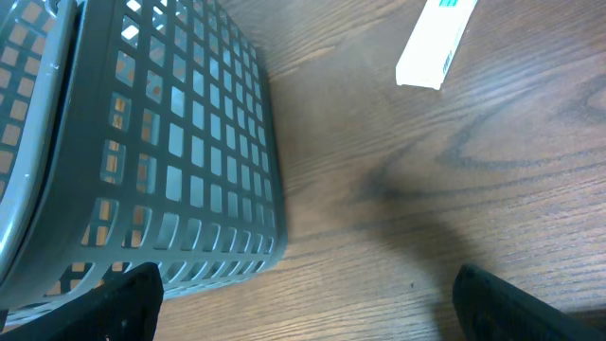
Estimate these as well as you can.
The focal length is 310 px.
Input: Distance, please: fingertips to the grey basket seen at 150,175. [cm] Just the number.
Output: 14.2
